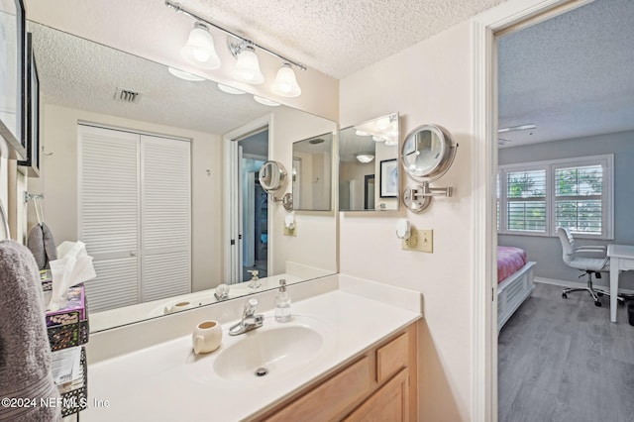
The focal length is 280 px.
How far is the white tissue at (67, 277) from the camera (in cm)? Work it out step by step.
Endpoints: (65, 241), (61, 307)
True size: about 17.0 cm
Size in pixels = sqrt((65 - 61)^2 + (307 - 241)^2) = 66 px
Distance from the camera = focal length * true size / size in pixels = 280 * 17.0 / 66 = 72.1 cm
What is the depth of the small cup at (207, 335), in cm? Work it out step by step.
Endpoints: (207, 320), (207, 353)
True size: about 12.2 cm
Size in pixels = 353 - 320 = 33 px
Distance from the camera = focal length * true size / size in pixels = 280 * 12.2 / 33 = 103.5 cm
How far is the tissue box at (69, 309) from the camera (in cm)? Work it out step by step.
Endpoints: (45, 314), (87, 307)
True size: about 9.2 cm
Size in pixels = sqrt((87 - 45)^2 + (314 - 307)^2) = 43 px
Distance from the camera = focal length * true size / size in pixels = 280 * 9.2 / 43 = 59.9 cm
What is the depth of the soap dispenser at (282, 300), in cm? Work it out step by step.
Endpoints: (283, 278), (282, 322)
True size: about 21.2 cm
Size in pixels = sqrt((283 - 282)^2 + (322 - 278)^2) = 44 px
Distance from the camera = focal length * true size / size in pixels = 280 * 21.2 / 44 = 134.9 cm
